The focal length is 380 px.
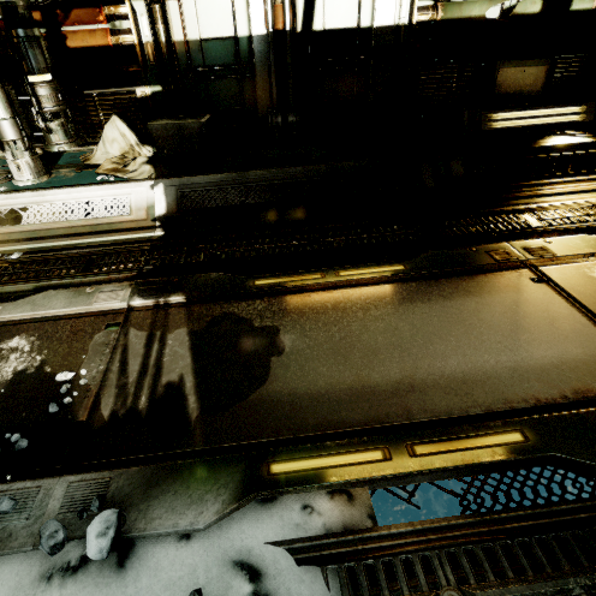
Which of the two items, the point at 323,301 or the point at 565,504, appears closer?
the point at 565,504

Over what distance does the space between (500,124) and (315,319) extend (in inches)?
174

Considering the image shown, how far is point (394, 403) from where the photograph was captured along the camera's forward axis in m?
2.44

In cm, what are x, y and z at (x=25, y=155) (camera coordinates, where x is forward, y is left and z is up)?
(444, 336, 175)

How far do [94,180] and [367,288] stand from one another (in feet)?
12.0

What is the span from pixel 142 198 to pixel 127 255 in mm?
910

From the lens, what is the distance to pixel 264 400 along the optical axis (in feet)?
8.09

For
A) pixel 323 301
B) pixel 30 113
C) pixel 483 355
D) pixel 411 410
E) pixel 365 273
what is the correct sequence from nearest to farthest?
1. pixel 411 410
2. pixel 483 355
3. pixel 323 301
4. pixel 365 273
5. pixel 30 113

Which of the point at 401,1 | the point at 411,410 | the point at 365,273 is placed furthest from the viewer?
the point at 401,1

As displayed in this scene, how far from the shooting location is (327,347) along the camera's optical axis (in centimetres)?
282

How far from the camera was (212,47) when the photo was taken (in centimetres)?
529

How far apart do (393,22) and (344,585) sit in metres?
6.55

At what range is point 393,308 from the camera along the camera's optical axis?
316 centimetres

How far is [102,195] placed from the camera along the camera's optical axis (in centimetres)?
446

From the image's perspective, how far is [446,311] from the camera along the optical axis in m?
3.11

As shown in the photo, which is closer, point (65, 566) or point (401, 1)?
point (65, 566)

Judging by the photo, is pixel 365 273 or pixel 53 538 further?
pixel 365 273

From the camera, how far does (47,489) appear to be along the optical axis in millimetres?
1996

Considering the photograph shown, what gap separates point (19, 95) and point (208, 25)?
105 inches

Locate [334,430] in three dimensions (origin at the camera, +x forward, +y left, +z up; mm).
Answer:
(2293, -204, -756)

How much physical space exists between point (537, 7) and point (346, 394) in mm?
6680

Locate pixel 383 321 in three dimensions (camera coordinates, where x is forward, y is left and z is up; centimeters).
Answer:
(304, -66, -17)

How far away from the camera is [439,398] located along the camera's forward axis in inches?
96.9
